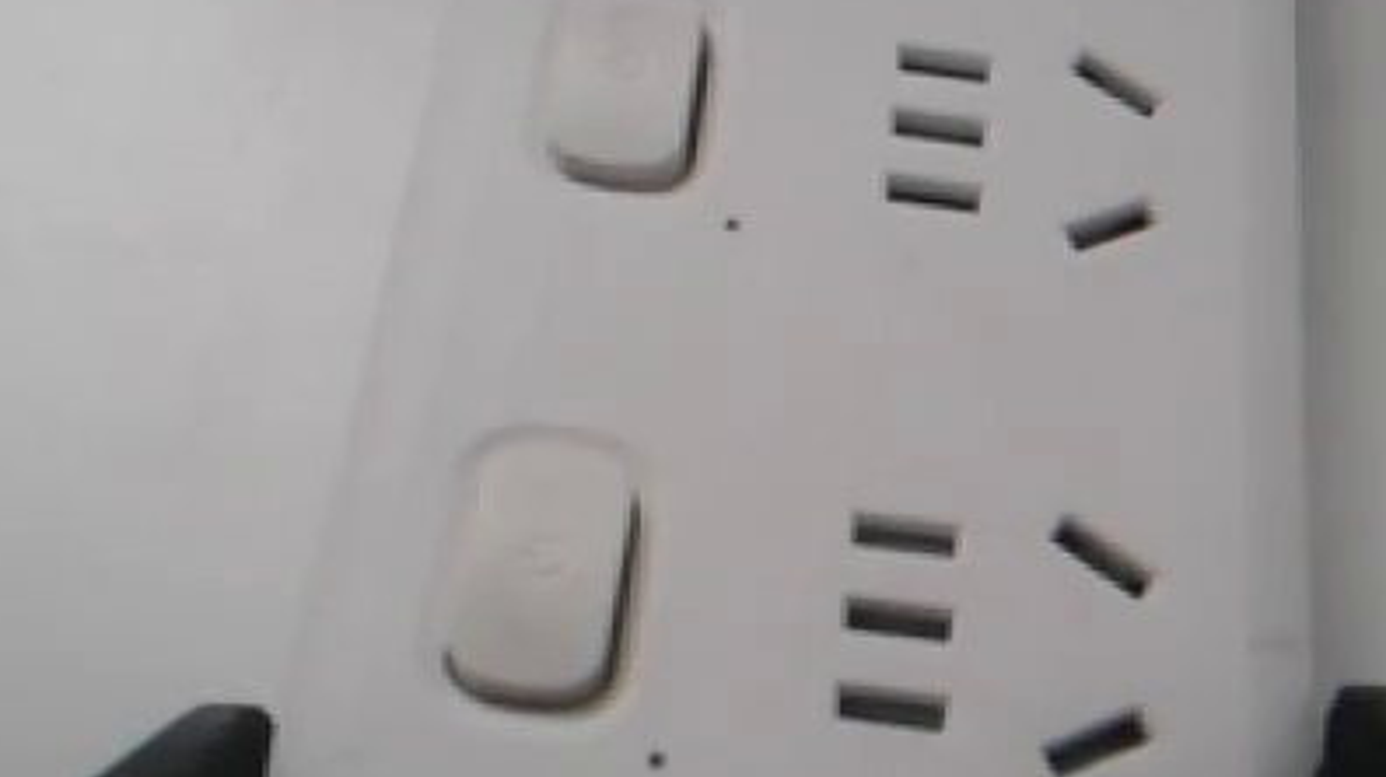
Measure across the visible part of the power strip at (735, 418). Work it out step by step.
True size ~ 6.9 cm
Edge pixels: (362, 418), (1300, 418)
Size in the image = 1300 - 362 = 938 px
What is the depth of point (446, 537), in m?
0.116
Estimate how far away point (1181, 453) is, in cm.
12.6
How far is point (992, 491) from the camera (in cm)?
12.2
